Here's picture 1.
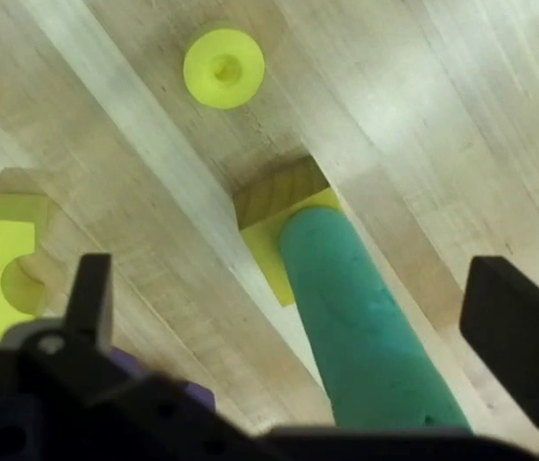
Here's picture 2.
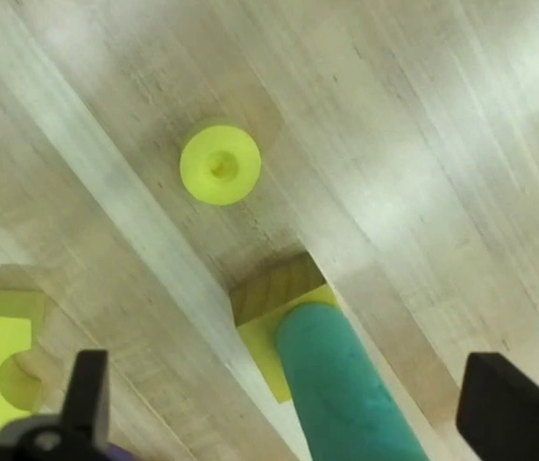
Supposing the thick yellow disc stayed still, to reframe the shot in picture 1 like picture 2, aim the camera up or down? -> up
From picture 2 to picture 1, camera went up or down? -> down
